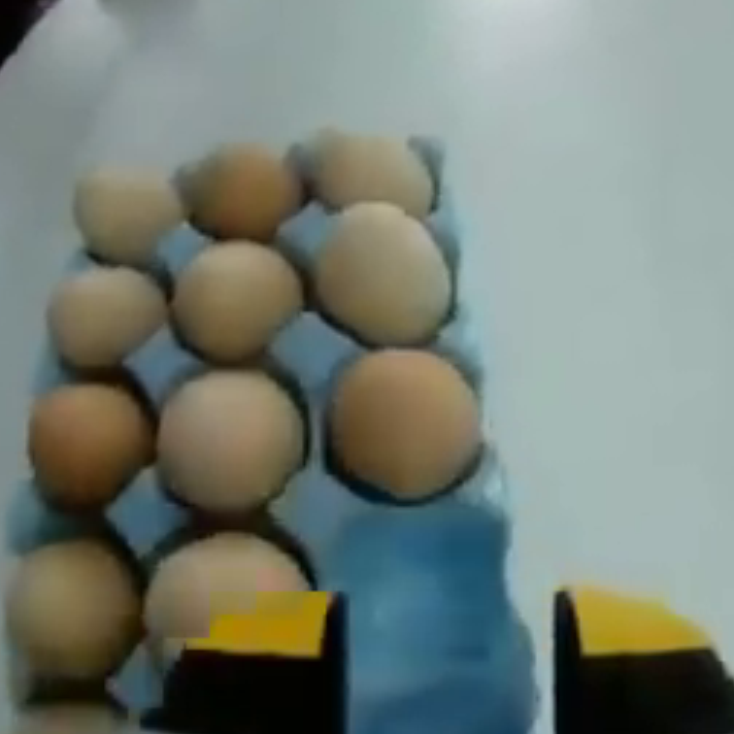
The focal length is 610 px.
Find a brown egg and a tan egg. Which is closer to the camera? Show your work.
Brown egg: pixel (406, 412), depth ≈ 14.6 cm
Tan egg: pixel (380, 272), depth ≈ 17.3 cm
Comparison: 14.6 < 17.3
Closer: brown egg
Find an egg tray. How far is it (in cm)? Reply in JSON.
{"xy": [438, 650], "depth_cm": 13.3}
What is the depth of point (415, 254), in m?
0.177
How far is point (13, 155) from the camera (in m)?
0.287
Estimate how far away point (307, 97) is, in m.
0.300
